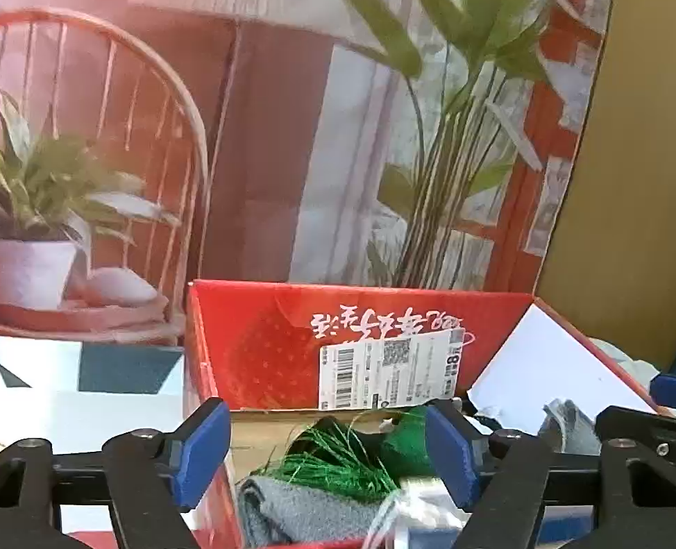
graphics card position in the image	Not in frame
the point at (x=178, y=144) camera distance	513 millimetres
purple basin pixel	Not visible
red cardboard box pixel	(x=266, y=346)
